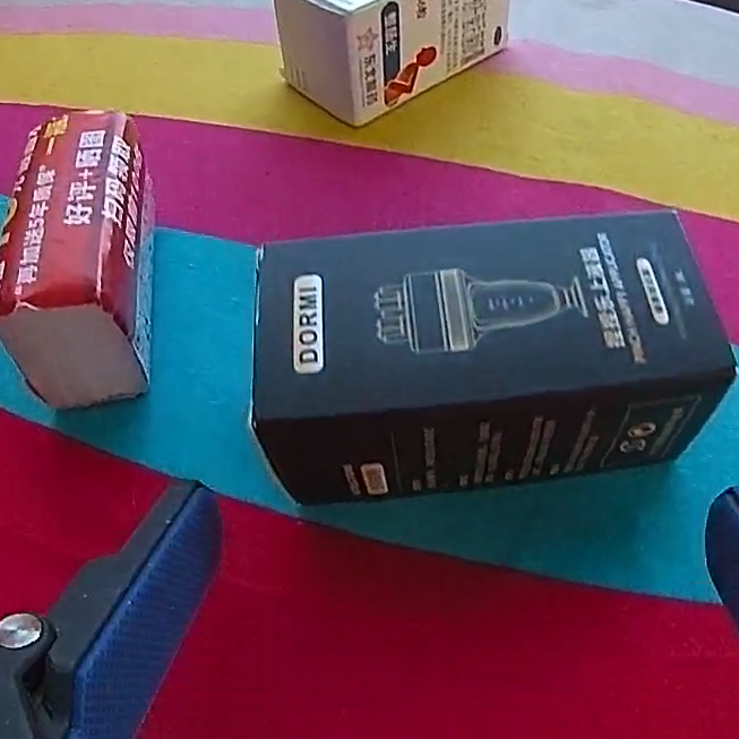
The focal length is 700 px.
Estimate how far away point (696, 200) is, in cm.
19.3
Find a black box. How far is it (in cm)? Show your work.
Pixel: (486, 360)
Opposite edges: (254, 377), (726, 336)
Size in pixels = sqrt((726 - 254)^2 + (377 - 336)^2) = 474 px
Real size ≈ 8.2 cm
Depth = focal length * real size / size in pixels = 700 * 8.2 / 474 = 12.1 cm
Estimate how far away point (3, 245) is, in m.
0.123
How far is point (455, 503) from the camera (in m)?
0.139
